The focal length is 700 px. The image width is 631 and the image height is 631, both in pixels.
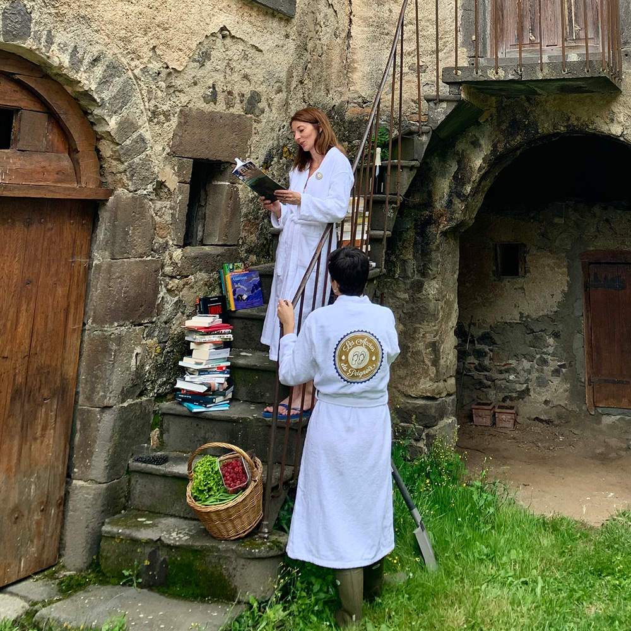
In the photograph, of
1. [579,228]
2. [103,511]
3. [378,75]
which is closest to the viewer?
[103,511]

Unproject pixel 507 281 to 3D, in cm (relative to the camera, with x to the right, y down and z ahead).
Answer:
(216, -38, 792)

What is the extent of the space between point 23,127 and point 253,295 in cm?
181

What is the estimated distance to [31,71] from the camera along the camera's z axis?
352cm

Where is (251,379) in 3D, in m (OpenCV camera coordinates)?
(-0.40, 0.40, 4.38)

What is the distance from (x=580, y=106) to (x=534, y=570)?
3305 millimetres

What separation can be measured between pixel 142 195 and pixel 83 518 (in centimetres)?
183

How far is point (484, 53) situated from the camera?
555 cm

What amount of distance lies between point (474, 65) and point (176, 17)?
2.01m

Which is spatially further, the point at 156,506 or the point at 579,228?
the point at 579,228

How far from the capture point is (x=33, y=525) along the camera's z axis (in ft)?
12.2

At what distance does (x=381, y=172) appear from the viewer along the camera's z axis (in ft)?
17.4

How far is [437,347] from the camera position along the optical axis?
587cm

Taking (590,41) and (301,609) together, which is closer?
(301,609)

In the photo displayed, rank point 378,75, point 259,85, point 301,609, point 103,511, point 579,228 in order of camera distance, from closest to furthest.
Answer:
point 301,609
point 103,511
point 259,85
point 378,75
point 579,228

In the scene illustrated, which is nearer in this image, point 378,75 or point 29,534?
point 29,534

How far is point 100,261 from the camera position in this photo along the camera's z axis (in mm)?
3898

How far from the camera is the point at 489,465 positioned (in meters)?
6.47

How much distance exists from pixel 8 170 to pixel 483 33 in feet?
12.6

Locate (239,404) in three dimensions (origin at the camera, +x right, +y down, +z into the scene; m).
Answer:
(-0.47, 0.55, 4.34)

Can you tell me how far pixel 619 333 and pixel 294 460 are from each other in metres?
5.04

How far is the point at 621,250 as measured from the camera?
747 centimetres

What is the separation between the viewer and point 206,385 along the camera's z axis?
4.24 meters
